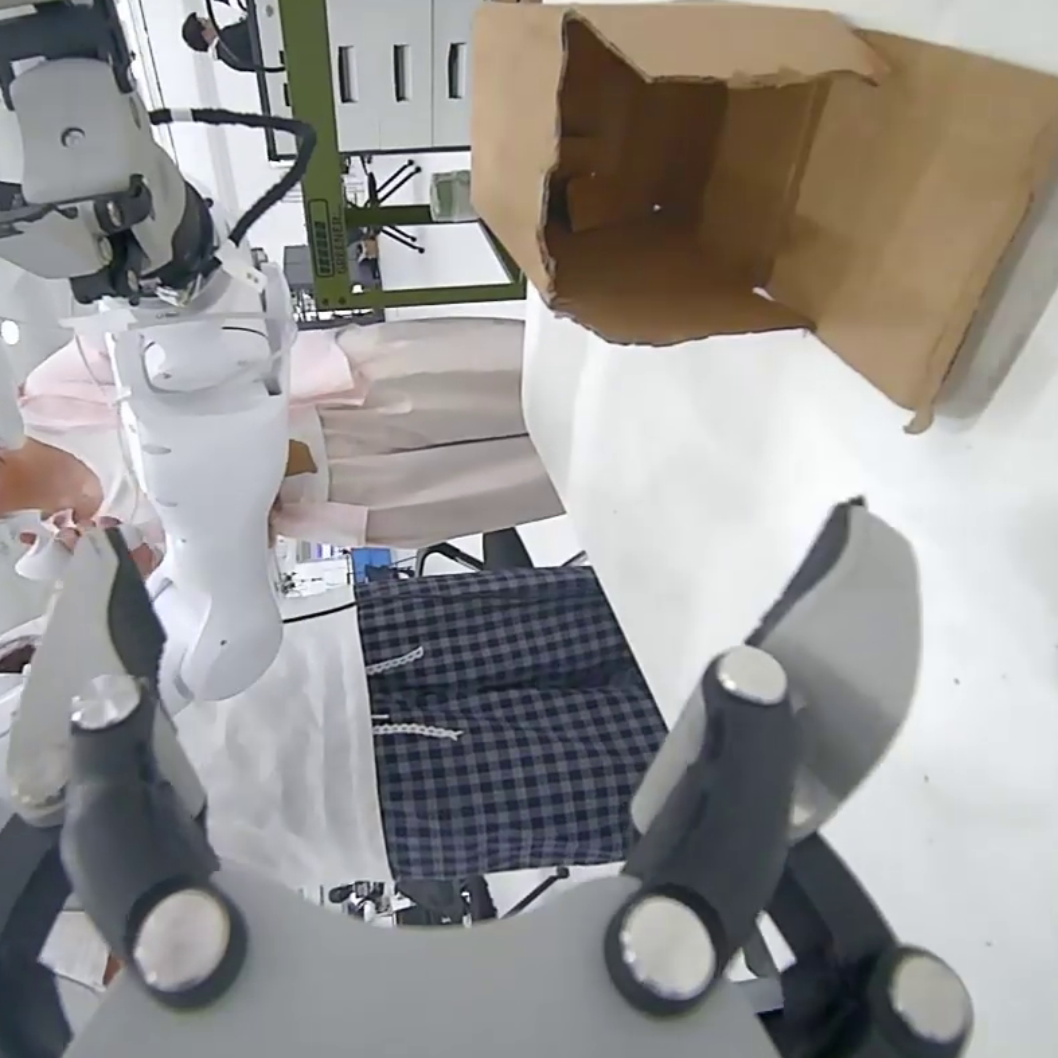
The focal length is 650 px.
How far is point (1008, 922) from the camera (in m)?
0.150
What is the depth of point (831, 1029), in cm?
6.5
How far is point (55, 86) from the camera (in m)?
0.226
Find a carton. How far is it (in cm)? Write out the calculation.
Position in the image: (822, 205)
Opposite edges: (698, 340), (794, 8)
Span in pixels = sqrt((794 - 698)^2 + (340 - 8)^2) = 346 px
Real span: about 9.0 cm
Distance = focal length * real span / span in pixels = 650 * 9.0 / 346 = 16.9 cm
